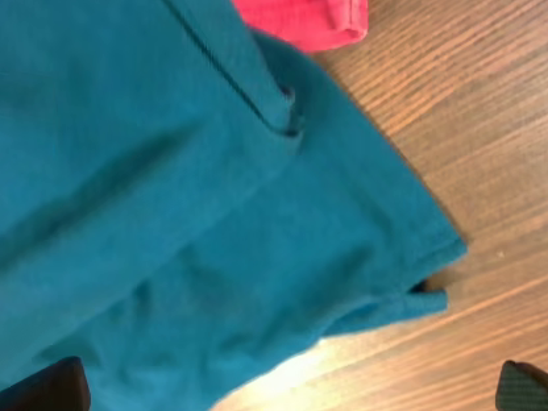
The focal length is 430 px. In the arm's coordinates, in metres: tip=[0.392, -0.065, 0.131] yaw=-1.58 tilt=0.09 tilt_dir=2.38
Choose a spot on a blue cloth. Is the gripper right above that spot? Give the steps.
Blue cloth: pixel (161, 216)
Where the gripper would land: (320, 162)
Gap right in the picture ≈ -0.079 m
Gap up in the picture ≈ -0.024 m
Picture right, in the arm's axes = (cos(yaw), sin(yaw)) = (cos(-1.58), sin(-1.58)) = (-0.009, -1.000)
Picture up, in the arm's axes = (-sin(yaw), cos(yaw)) = (1.000, -0.009)
Move = gap right × picture right + gap up × picture up = -0.079 × (-0.009, -1.000) + (-0.024) × (1.000, -0.009) = (-0.023, 0.079) m
New position = tip + move = (0.392, -0.065) + (-0.023, 0.079) = (0.369, 0.014) m
Distance to move = √((-0.023)² + 0.079²) = 0.082 m
Lined up (within 0.02 m)? 0.082 ≥ 0.02, so no
